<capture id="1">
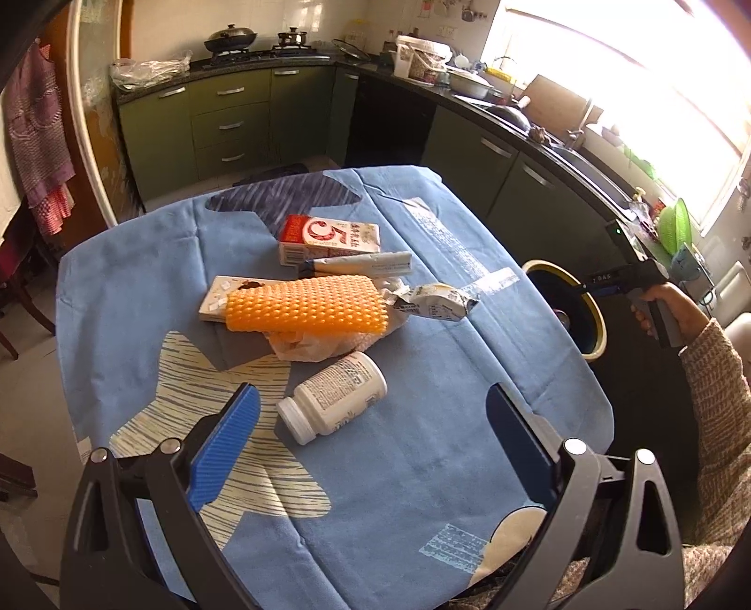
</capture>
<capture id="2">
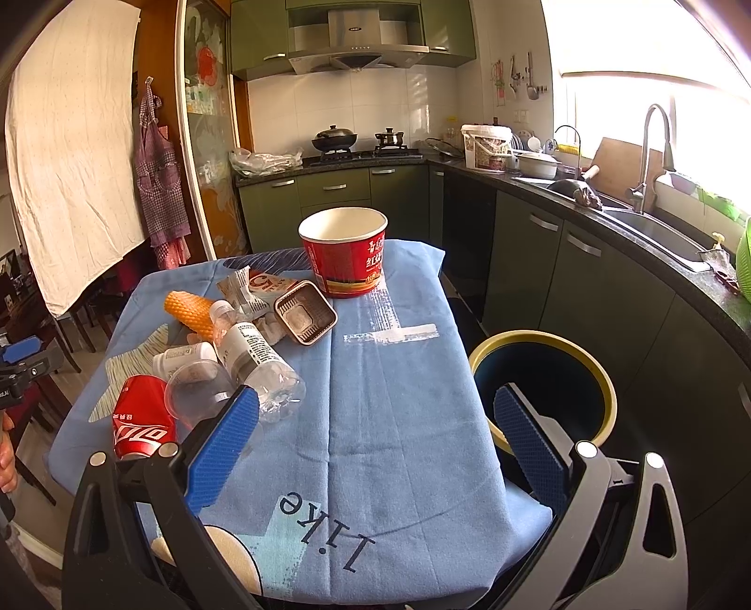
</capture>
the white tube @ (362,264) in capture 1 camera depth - 0.31 meters.
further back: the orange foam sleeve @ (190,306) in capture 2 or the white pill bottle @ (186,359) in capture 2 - The orange foam sleeve.
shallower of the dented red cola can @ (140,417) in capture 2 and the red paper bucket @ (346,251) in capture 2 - The dented red cola can.
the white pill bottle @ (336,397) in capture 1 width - 0.05 meters.
